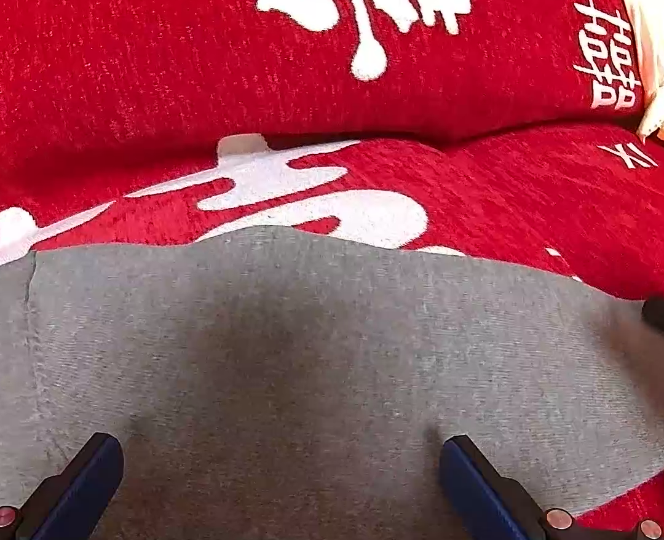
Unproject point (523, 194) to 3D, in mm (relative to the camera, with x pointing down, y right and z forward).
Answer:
(-71, 170, 302)

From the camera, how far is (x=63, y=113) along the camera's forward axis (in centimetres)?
17.5

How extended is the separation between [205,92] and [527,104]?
0.295 m

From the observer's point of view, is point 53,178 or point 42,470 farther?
point 53,178

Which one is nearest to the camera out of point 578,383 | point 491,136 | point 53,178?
point 578,383

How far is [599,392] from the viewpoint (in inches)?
5.35

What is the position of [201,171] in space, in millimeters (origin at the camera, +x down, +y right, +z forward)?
(-77, -96, 269)

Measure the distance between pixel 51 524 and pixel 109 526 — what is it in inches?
1.85

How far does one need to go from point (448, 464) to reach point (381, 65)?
0.245m

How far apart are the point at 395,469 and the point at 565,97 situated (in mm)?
409

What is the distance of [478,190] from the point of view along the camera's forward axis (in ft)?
0.896

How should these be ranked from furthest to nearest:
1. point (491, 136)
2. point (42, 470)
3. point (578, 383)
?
point (491, 136) > point (578, 383) > point (42, 470)

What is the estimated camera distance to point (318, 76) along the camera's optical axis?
0.229 metres

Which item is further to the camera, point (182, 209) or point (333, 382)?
point (182, 209)

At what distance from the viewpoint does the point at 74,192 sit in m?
0.233

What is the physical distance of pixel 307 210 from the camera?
22.2 cm

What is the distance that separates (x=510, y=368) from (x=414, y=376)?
1.74 inches

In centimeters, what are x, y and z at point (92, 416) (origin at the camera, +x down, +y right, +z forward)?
(5.3, -8.9, 11.4)

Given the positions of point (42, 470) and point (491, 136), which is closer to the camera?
point (42, 470)

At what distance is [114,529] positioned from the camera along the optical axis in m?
0.084

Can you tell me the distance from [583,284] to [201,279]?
0.691ft

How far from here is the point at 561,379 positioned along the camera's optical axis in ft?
0.458

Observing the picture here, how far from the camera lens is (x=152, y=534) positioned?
0.084 metres
